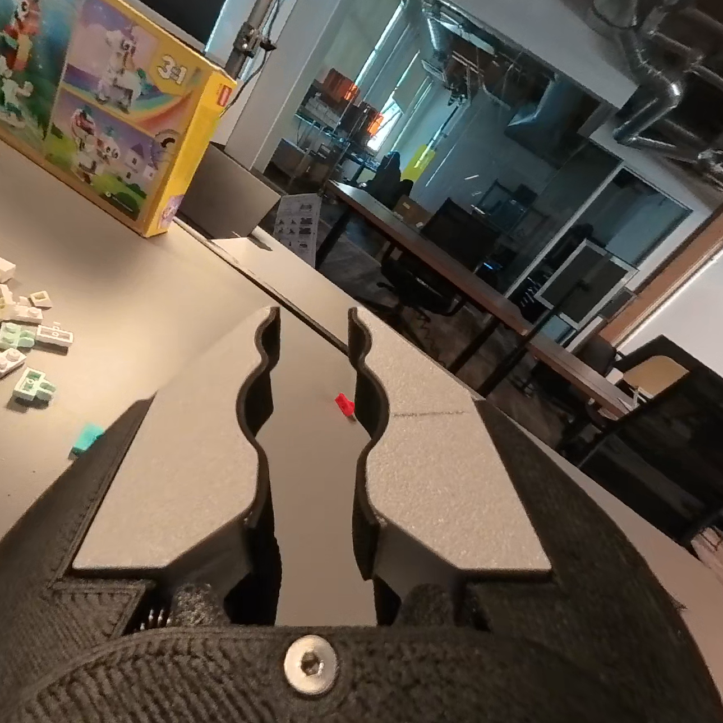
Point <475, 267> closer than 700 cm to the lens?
yes

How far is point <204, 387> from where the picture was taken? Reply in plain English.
From where the picture was taken, point <204, 387> is about 9.6 cm away.

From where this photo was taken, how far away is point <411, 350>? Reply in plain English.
The estimated depth of point <411, 350> from the camera is 11.3 cm.

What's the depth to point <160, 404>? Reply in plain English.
The camera sees point <160, 404> at a depth of 9.0 cm.

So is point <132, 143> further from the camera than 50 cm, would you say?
no

